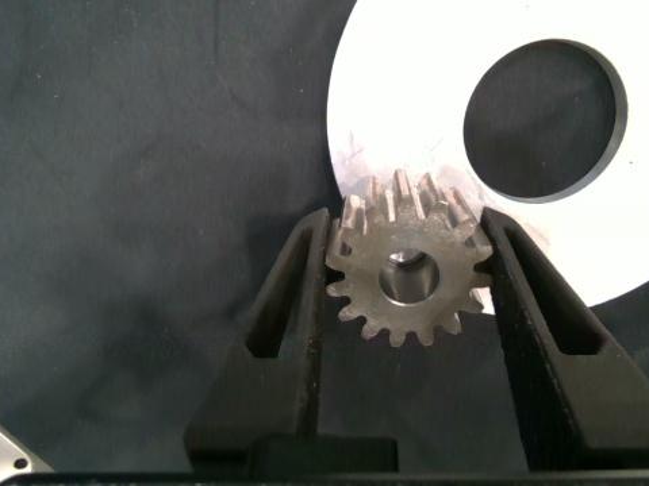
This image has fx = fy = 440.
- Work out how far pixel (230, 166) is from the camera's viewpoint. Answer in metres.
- about 0.159m
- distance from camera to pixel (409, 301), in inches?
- about 4.4in
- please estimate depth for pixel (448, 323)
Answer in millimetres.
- about 112mm
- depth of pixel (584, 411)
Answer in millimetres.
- about 62mm
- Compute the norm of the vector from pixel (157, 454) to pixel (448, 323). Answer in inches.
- about 6.8in
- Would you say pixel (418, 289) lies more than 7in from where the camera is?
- nope
